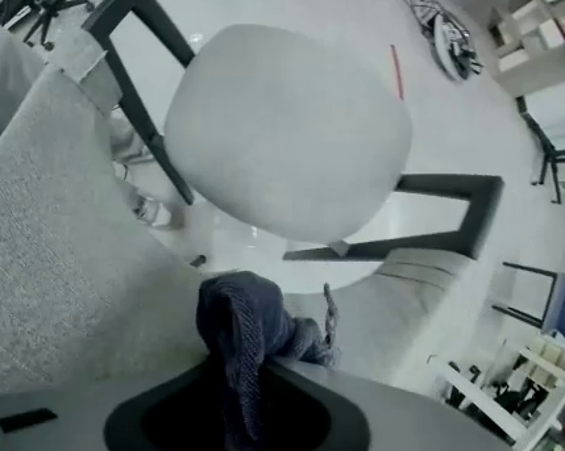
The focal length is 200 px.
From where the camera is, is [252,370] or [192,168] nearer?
[252,370]

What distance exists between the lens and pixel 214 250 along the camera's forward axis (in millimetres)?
762

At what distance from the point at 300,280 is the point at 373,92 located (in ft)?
2.242

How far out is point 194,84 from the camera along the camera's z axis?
0.998ft

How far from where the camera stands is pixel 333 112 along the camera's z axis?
325mm

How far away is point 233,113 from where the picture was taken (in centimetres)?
30.7

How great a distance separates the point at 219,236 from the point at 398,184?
62.9 centimetres

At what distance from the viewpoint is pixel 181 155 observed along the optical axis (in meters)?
0.316

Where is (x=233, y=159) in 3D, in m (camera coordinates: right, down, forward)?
(-0.076, -0.108, 0.314)

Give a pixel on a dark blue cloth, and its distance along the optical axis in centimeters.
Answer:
[239, 322], 8.2 centimeters

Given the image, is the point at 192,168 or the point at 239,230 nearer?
the point at 192,168

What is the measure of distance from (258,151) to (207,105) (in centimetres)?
12.1

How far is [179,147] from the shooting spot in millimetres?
313

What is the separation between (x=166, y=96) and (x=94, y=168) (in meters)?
0.875

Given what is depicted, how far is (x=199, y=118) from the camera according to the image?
1.001 ft

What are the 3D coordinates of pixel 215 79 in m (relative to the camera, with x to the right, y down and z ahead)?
(-0.104, -0.259, 0.304)

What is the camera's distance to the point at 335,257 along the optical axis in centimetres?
43.6

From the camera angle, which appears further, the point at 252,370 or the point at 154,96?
the point at 154,96
